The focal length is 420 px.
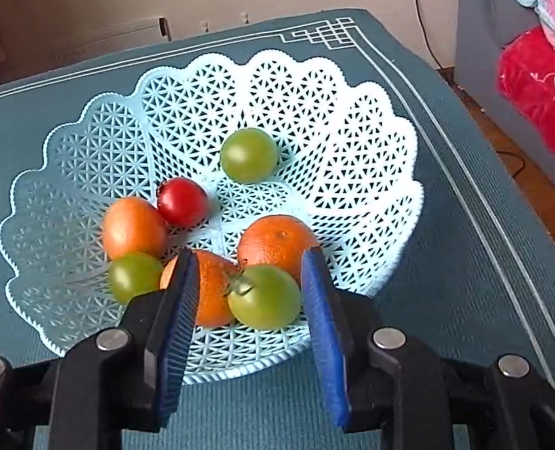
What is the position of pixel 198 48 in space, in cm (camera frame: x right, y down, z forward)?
(-8.6, -19.2, 42.2)

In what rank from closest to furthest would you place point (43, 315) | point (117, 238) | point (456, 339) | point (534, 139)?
point (43, 315)
point (456, 339)
point (117, 238)
point (534, 139)

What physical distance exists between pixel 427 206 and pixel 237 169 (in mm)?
115

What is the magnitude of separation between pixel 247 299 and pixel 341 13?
1.317 ft

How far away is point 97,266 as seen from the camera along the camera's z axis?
0.706 feet

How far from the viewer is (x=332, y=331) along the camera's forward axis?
8.5 cm

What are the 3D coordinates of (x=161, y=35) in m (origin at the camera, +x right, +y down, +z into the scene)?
(-0.391, -0.629, 1.257)

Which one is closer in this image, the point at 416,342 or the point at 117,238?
the point at 416,342

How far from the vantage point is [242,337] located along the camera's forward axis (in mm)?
169

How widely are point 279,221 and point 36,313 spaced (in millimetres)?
117

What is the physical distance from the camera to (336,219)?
0.22 meters

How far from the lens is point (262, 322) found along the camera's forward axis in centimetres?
15.9

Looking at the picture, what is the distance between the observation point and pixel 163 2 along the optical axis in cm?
118.7

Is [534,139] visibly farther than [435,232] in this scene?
Yes

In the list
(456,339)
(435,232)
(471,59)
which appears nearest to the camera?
(456,339)

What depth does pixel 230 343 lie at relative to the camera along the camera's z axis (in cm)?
16.5

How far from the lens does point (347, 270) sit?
0.614 ft

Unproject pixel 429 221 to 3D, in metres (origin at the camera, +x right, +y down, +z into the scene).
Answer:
(0.088, 0.000, 0.231)

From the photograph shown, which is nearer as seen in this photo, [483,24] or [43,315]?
[43,315]

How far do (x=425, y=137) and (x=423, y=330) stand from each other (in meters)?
0.15

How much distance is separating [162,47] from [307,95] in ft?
0.88

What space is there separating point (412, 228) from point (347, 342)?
0.278 feet

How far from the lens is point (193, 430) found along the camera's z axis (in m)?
0.17
